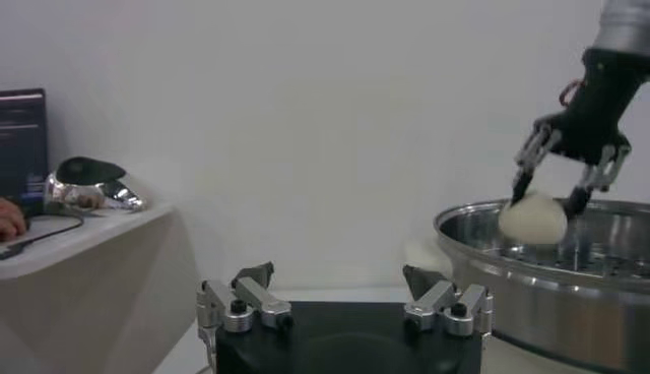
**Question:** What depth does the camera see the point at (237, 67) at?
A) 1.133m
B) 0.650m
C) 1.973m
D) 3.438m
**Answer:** B

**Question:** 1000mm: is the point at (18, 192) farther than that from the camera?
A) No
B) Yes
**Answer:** A

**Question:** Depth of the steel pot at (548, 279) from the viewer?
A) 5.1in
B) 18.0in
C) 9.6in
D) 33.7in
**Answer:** C

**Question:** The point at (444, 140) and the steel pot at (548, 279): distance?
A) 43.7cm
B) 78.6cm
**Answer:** A

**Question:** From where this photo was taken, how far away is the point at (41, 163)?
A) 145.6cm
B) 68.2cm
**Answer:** B

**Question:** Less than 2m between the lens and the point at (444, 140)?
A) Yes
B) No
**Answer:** A

